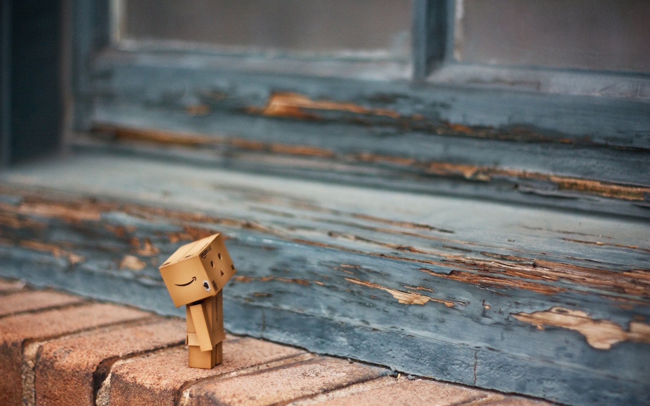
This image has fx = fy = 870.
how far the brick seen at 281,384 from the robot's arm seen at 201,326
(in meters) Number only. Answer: 0.062
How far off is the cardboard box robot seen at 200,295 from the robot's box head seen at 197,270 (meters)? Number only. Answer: 0.016
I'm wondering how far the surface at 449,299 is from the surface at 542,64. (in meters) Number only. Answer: 0.238
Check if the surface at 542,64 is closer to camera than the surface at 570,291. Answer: No
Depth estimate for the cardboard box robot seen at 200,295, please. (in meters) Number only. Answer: 0.542
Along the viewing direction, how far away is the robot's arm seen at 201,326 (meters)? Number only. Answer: 0.551
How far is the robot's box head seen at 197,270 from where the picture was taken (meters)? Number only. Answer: 0.539
